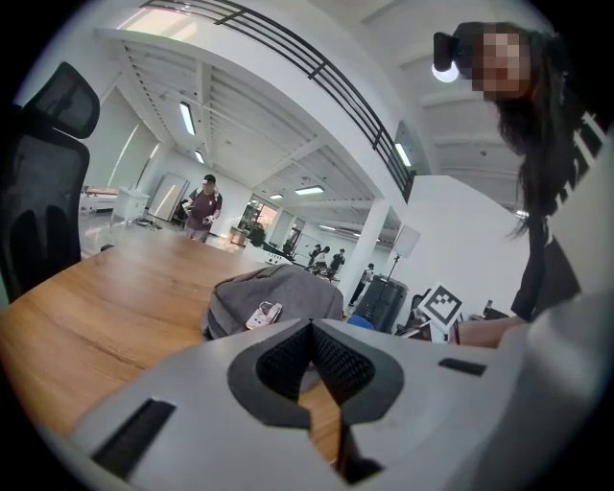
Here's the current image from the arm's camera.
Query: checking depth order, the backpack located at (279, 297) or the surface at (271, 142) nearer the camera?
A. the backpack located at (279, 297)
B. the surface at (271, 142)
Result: A
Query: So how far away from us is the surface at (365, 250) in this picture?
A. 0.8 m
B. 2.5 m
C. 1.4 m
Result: B
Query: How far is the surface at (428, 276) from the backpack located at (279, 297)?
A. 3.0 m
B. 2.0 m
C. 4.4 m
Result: A
